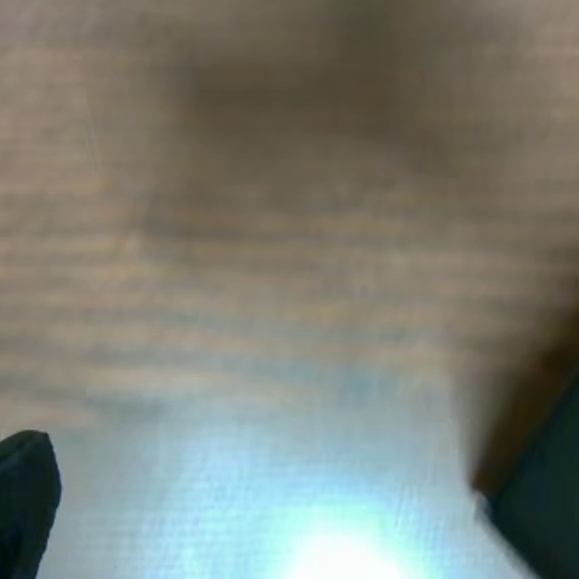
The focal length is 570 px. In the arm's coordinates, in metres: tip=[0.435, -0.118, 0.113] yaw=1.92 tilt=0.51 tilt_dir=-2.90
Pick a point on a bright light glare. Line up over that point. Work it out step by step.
Bright light glare: at (339, 551)
Going straight down, the gripper lands at: (291, 371)
Error right in the picture ≈ 0.019 m
Error up in the picture ≈ -0.069 m
Picture right, in the arm's axes = (cos(yaw), sin(yaw)) = (cos(1.92), sin(1.92)) = (-0.342, 0.940)
Picture up, in the arm's axes = (-sin(yaw), cos(yaw)) = (-0.940, -0.342)
Move = error right × picture right + error up × picture up = 0.019 × (-0.342, 0.940) + (-0.069) × (-0.940, -0.342) = (0.058, 0.041) m
Target = tip + move = (0.435, -0.118) + (0.058, 0.041) = (0.493, -0.077) m
Distance to move = √(0.058² + 0.041²) = 0.071 m
Already lined up (within 0.02 m)? 0.071 ≥ 0.02, so no
